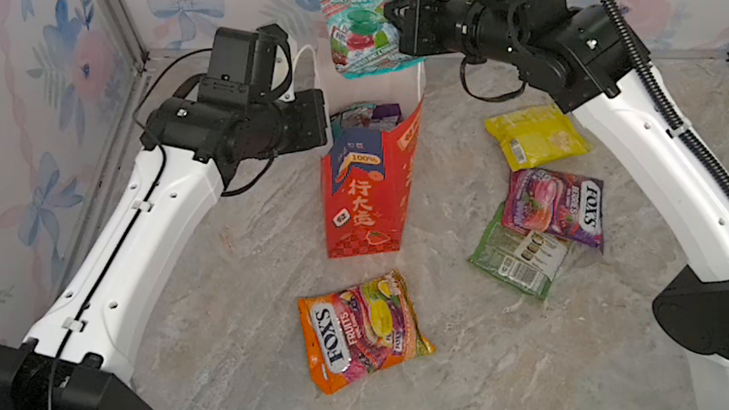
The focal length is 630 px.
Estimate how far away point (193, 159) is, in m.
0.52
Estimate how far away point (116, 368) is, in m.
0.42
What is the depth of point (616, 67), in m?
0.51
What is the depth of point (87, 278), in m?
0.45
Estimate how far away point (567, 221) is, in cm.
96.7
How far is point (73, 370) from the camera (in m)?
0.41
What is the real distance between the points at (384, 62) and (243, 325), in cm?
44.0
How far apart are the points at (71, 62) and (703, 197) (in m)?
0.97
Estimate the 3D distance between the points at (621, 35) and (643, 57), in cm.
3.6
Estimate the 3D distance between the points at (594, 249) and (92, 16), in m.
0.93
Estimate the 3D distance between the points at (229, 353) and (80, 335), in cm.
48.2
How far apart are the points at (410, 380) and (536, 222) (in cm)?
29.9
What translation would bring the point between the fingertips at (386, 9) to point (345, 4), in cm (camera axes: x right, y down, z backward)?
-4.9, -1.1, -3.1
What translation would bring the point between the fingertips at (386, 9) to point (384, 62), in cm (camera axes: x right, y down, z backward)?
-0.4, 5.5, -4.4
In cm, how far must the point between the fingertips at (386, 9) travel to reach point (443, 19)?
11.5
